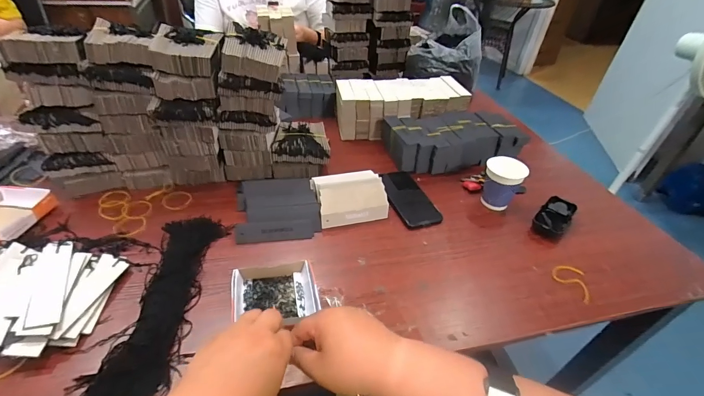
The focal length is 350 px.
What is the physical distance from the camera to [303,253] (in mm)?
581

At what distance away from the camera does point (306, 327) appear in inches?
13.56

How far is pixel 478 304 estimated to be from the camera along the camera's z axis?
0.530 meters

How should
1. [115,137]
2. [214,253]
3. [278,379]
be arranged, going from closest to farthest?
[278,379] < [214,253] < [115,137]

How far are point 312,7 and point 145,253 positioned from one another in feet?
3.704

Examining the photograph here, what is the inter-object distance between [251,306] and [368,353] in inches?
9.26

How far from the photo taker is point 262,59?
576mm

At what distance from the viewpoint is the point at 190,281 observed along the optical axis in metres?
0.508

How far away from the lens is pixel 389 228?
630 mm

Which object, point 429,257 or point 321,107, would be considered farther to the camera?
point 321,107

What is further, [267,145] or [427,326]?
[267,145]

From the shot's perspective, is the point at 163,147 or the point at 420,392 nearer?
the point at 420,392

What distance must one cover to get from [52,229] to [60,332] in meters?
0.254

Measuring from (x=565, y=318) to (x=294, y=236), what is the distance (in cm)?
44.0

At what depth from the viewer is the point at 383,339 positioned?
32.2 cm

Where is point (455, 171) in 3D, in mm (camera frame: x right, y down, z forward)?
(235, -60, 789)

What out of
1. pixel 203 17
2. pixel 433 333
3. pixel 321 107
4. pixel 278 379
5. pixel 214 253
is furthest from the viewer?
pixel 203 17

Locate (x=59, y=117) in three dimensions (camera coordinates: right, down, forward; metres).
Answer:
(-0.485, -0.133, 0.574)

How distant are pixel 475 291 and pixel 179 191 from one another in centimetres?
56.5

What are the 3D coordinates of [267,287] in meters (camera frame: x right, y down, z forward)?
(-0.125, 0.133, 0.514)

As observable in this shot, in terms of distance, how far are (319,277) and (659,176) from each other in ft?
7.648

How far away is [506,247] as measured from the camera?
60.8cm

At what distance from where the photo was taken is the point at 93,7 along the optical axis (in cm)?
167.3
